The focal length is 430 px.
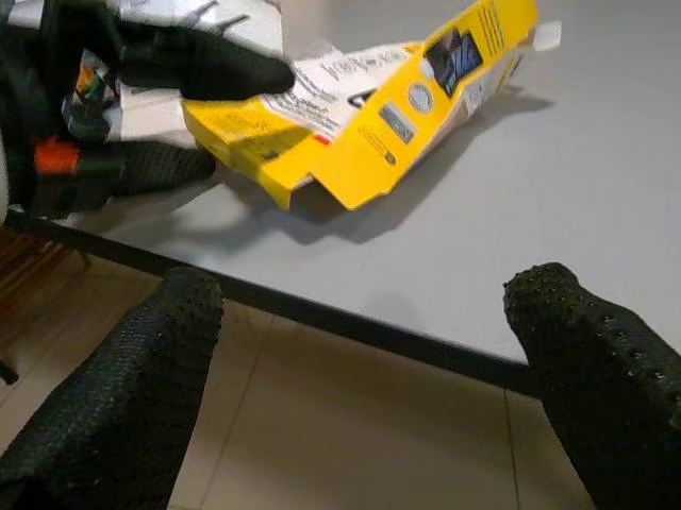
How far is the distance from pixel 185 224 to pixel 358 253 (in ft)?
0.294

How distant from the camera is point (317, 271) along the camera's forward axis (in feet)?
0.591

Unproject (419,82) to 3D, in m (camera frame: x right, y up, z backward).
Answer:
(0.037, 0.079, -0.204)

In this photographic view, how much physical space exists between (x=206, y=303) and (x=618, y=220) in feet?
0.574

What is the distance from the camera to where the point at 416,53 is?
0.676 feet

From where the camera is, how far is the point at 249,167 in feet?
0.628

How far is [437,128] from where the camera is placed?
20.5 centimetres

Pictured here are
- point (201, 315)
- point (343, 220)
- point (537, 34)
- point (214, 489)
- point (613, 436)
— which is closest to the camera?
point (613, 436)

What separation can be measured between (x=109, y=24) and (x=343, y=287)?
119mm

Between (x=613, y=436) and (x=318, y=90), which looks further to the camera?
(x=318, y=90)

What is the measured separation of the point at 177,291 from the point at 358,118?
125mm

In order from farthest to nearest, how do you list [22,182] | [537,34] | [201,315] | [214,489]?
[214,489] > [537,34] > [22,182] > [201,315]

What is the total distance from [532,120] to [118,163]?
0.731 ft

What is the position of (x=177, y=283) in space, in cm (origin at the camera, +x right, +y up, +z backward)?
(-3.3, -0.7, -8.7)

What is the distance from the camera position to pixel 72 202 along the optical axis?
0.151 metres

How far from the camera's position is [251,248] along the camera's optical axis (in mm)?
196

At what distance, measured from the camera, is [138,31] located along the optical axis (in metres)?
0.143

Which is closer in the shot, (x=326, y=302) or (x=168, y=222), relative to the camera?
(x=326, y=302)

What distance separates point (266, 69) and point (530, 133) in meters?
0.154

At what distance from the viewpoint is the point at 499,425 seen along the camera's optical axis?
0.811m

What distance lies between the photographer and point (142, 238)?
20.9 cm

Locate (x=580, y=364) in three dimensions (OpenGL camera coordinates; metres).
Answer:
(0.041, -0.020, -0.074)

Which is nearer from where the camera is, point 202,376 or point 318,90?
point 202,376
